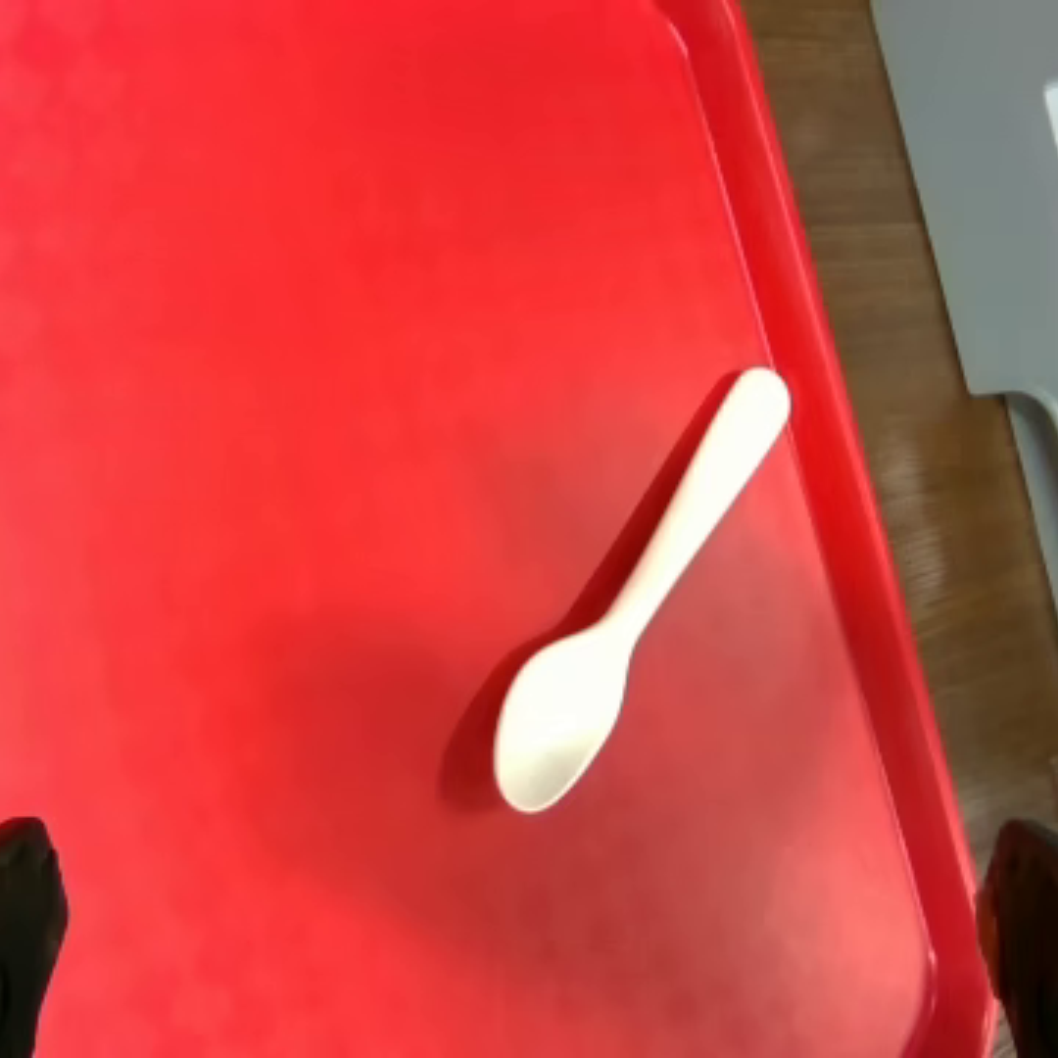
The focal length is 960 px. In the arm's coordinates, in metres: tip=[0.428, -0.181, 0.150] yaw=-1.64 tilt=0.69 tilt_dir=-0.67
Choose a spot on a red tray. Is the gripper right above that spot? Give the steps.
Red tray: at (171, 333)
Where the gripper would land: (260, 719)
Gap right in the image ≈ -0.026 m
Gap up in the image ≈ 0.094 m
Image right, in the arm's axes = (cos(yaw), sin(yaw)) = (cos(-1.64), sin(-1.64)) = (-0.069, -0.998)
Image up, in the arm's axes = (-sin(yaw), cos(yaw)) = (0.998, -0.069)
Move = gap right × image right + gap up × image up = -0.026 × (-0.069, -0.998) + 0.094 × (0.998, -0.069) = (0.096, 0.019) m
New position = tip + move = (0.428, -0.181) + (0.096, 0.019) = (0.524, -0.162) m
Length of the move = √(0.096² + 0.019²) = 0.098 m
Lined up (within 0.02 m)? 0.098 ≥ 0.02, so no
